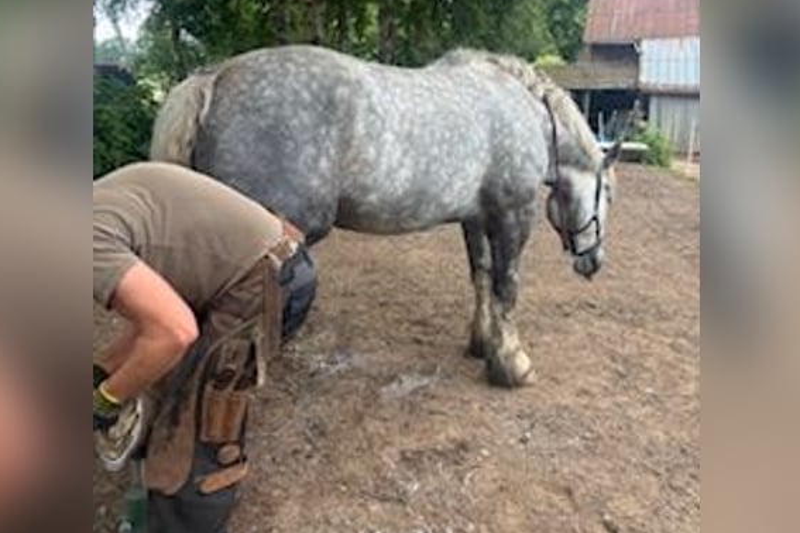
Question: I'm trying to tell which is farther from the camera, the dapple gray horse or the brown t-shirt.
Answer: dapple gray horse

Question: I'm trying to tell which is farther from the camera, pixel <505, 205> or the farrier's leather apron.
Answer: pixel <505, 205>

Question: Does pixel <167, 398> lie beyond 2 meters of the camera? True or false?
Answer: True

